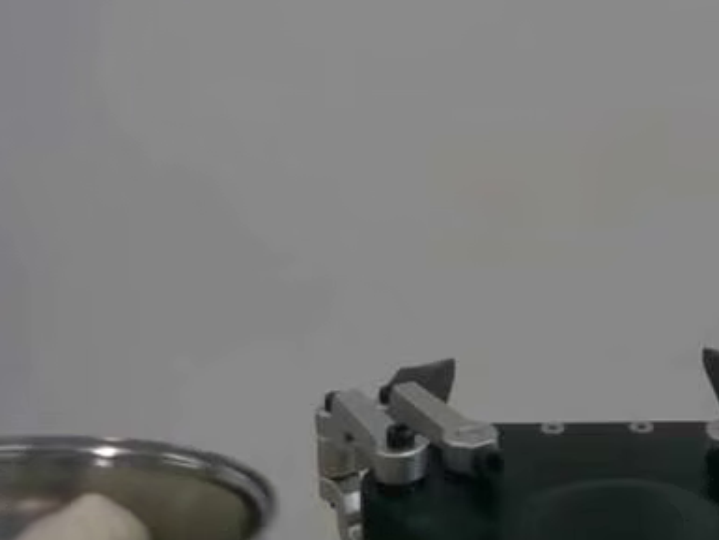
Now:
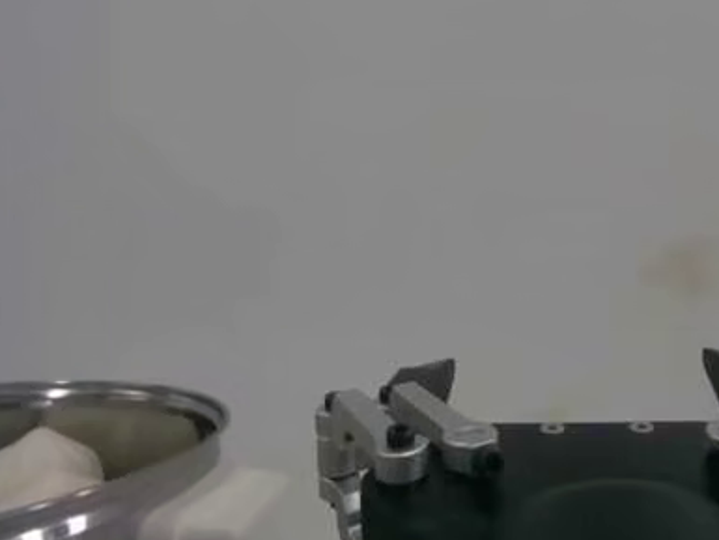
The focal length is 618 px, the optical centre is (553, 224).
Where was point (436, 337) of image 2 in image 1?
[521, 407]
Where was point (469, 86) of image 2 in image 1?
[570, 130]
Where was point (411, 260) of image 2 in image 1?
[499, 319]
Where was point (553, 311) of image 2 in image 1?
[656, 386]
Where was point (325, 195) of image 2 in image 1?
[412, 243]
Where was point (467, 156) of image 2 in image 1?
[565, 205]
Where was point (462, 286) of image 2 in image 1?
[553, 351]
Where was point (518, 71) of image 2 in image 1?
[624, 114]
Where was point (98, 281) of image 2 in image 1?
[182, 323]
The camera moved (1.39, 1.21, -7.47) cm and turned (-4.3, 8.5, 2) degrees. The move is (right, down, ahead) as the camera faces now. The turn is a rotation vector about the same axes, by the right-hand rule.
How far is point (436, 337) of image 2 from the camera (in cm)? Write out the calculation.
In image 1: (521, 407)
Lens distortion: small
With the camera's turn undone = (521, 407) rotated by (4.3, -8.5, -2) degrees = (435, 363)
Parallax in y = 363 - 337 = 26 px
Pixels from centre = 363 - 224 = 139 px
Depth = (focal length * move down - pixels from centre * move ahead) / parallax = (618 * 1.21 - 139 * (-7.47)) / 26 = (747.78 - (-1038.33)) / 26 = 1786.11 / 26 = 68.7 cm
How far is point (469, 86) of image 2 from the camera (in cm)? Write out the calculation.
In image 1: (570, 130)
Lens distortion: small
With the camera's turn undone = (570, 130) rotated by (4.3, -8.5, -2) degrees = (473, 82)
Parallax in x = 473 - 469 = 4 px, too small to triangulate
Depth by eye ~ 69.4 cm
